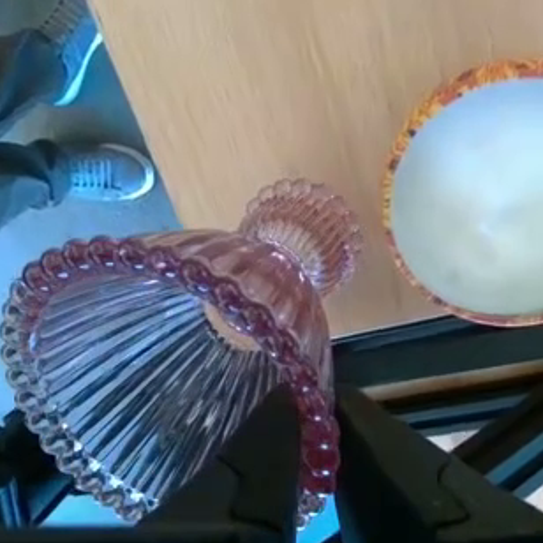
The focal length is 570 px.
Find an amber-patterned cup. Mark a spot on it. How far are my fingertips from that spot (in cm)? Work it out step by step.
Where the fingertips would meet: at (320, 411), depth: about 10.9 cm
Amber-patterned cup: at (524, 182), depth: about 12.5 cm
Ahead = object depth - fingertip depth = 12.5 - 10.9 = 1.6 cm
Right of the fingertips: about 4.7 cm
Down from the fingertips: about -4.7 cm
Total distance = sqrt(ahead^2 + right^2 + down^2) = sqrt(1.6^2 + 4.7^2 + (-4.7)^2) = 6.8 cm
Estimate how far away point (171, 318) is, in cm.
13.2
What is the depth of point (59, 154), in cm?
121.6
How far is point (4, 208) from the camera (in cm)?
114.1
